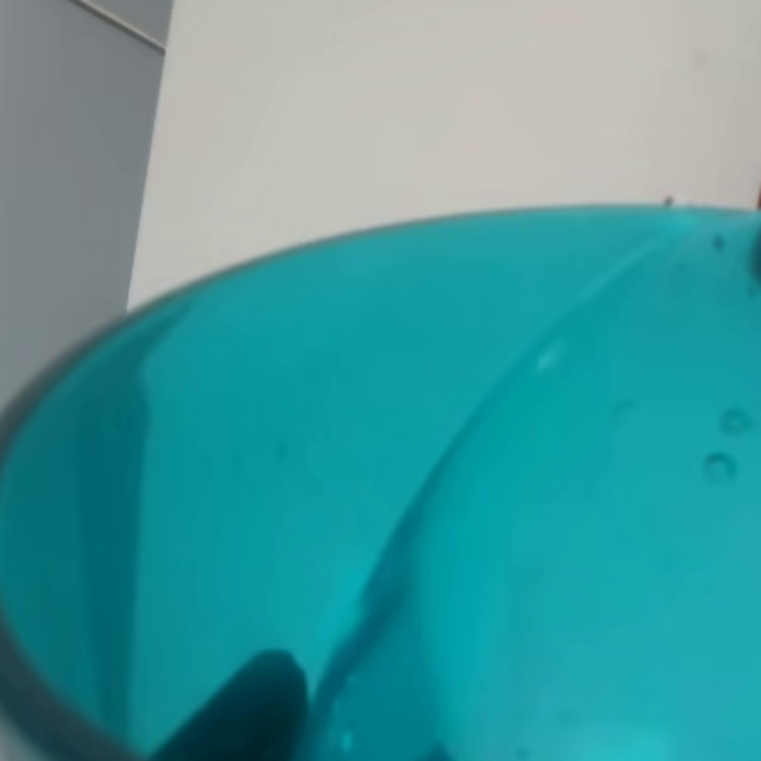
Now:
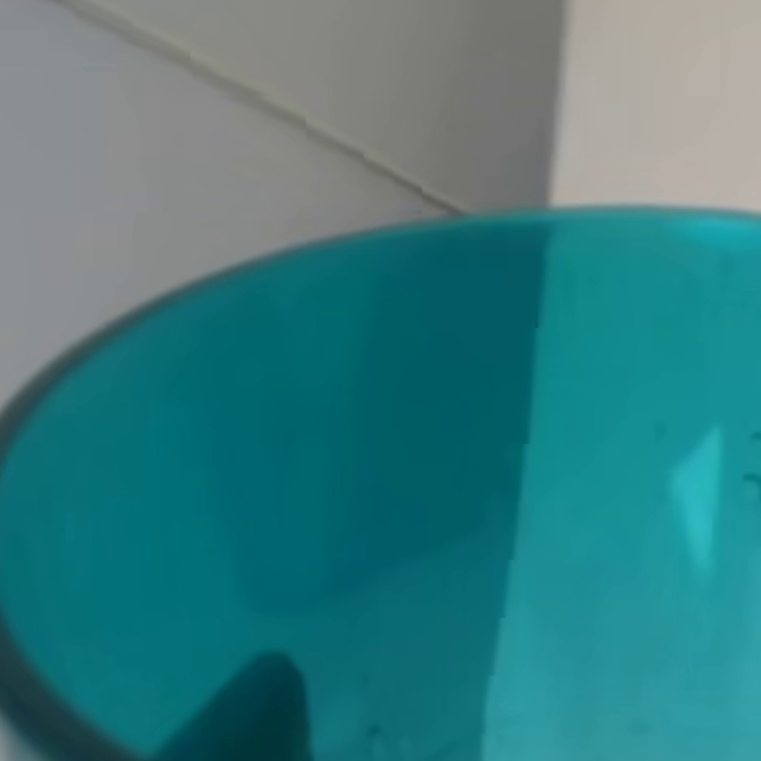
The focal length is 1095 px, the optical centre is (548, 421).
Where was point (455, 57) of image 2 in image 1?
out of view
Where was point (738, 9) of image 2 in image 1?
out of view
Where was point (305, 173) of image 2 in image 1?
out of view
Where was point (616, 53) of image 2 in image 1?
out of view
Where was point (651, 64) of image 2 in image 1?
out of view
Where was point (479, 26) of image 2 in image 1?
out of view
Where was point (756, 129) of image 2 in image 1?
out of view
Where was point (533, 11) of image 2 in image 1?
out of view
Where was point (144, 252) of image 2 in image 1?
out of view
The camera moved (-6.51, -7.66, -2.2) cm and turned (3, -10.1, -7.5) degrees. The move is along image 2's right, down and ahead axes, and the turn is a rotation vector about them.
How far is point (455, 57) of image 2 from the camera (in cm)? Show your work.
Same point in image 1: out of view, so can't triangulate
Depth ≈ 64.2 cm
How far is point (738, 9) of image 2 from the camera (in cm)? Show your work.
Same point in image 1: out of view, so can't triangulate
Depth ≈ 53.3 cm
